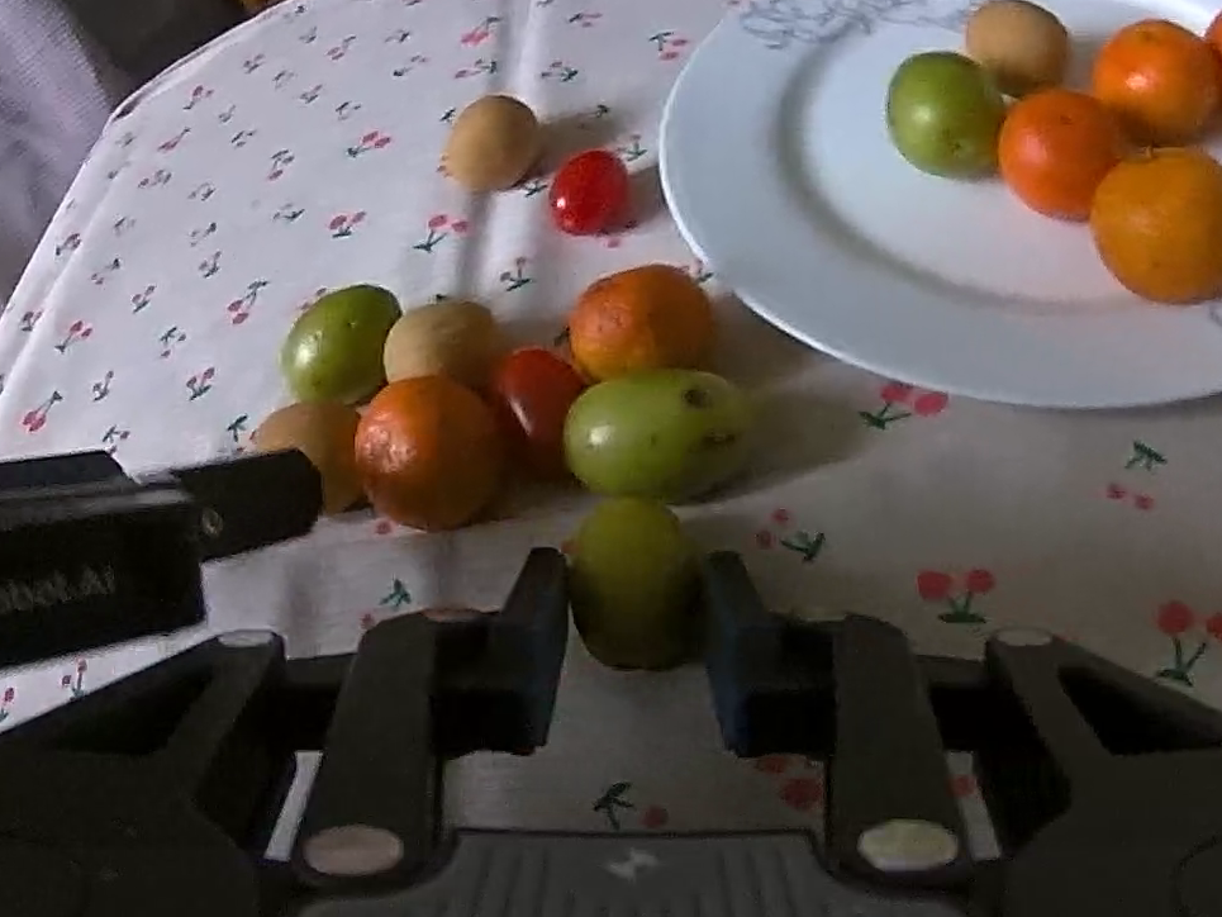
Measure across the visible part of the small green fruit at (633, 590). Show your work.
Actual size ≈ 2.7 cm
Opposite edges: (633, 499), (633, 669)
Apparent size = 669 - 499 = 170 px
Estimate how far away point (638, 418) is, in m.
0.17
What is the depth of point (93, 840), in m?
0.05
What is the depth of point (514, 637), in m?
0.10
